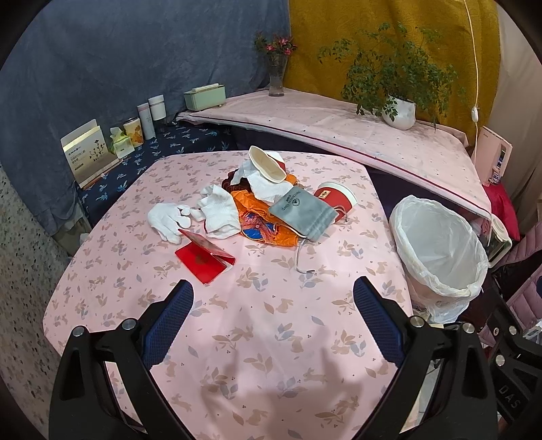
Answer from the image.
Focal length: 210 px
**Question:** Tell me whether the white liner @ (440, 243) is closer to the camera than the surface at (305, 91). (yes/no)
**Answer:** yes

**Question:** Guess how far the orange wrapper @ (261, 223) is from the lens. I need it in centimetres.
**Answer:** I'd say 36.3 centimetres.

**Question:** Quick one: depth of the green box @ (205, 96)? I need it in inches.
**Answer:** It's 33.6 inches away.

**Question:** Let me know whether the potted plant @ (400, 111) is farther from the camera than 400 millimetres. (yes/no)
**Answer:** yes

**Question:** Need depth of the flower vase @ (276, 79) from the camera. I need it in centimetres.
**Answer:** It's roughly 107.2 centimetres from the lens.

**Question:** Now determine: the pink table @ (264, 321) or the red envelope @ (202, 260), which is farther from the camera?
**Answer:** The red envelope, it's more distant.

